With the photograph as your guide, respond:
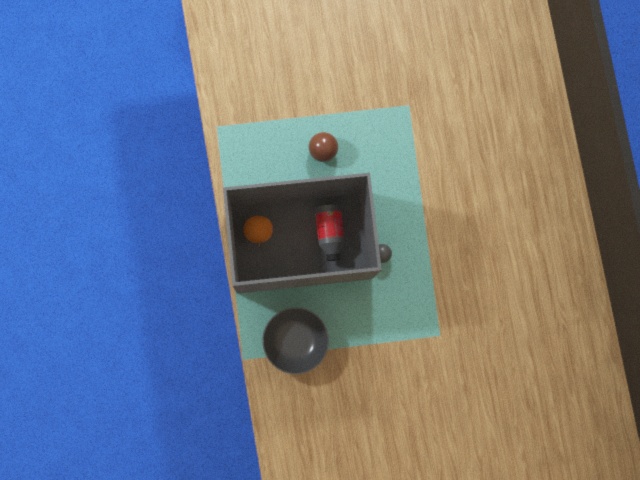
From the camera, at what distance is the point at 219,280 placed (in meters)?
2.946

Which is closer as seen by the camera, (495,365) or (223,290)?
(495,365)

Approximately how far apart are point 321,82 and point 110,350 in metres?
1.031

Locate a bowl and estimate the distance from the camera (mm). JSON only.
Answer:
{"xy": [295, 340], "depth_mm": 2301}

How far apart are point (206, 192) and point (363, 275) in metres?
0.906

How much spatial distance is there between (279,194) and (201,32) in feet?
1.441

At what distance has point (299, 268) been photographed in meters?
2.322

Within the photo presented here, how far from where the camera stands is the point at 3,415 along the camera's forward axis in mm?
2879

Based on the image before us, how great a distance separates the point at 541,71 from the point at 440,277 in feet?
1.737

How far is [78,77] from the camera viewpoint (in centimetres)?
300.1

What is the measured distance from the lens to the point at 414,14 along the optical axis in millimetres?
2406

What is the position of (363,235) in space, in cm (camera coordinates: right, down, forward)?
(9.7, -1.0, 233.6)

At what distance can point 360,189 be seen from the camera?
2.292 m

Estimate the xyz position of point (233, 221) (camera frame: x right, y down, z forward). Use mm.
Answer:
(-192, -41, 2329)

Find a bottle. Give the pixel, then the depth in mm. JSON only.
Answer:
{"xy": [330, 230], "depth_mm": 2278}

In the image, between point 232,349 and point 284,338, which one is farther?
point 232,349

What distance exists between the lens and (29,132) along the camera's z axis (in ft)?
9.766

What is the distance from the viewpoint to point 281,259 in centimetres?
232.3
